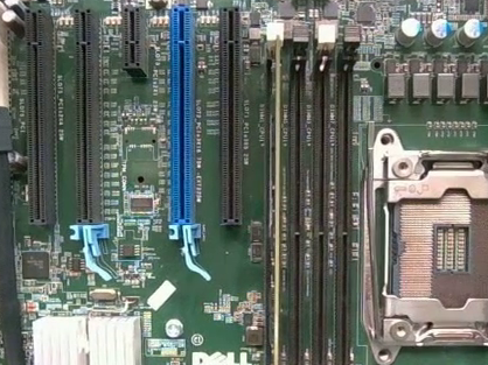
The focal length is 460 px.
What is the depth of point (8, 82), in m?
0.200
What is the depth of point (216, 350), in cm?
20.7
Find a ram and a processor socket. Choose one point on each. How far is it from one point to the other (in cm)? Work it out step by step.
Ram: at (277, 190), depth ≈ 17.1 cm
Processor socket: at (452, 248), depth ≈ 20.1 cm
Gap in the image plane ≈ 8.2 cm
Depth gap = 20.1 − 17.1 = 3.0 cm
Distance = √(gap in the image plane² + depth gap²) = √(8.2² + 3.0²) = 8.7 cm
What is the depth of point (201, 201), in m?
0.204
